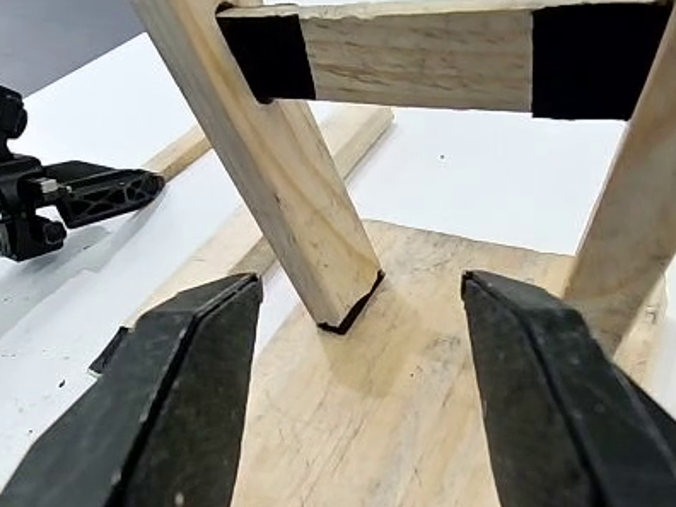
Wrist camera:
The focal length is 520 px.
Of point <320, 270> and point <226, 340>, the one sitting further away is point <320, 270>.
Measured from the camera, the closer of point <366, 21> and point <226, 113> is point <366, 21>.
In camera coordinates, point <62, 251> has a depth of 38 centimetres.
The segment joining point <320, 270> and point <226, 113> has a length of 7 centimetres.
The camera is separated from point <453, 383> by 18 centimetres.
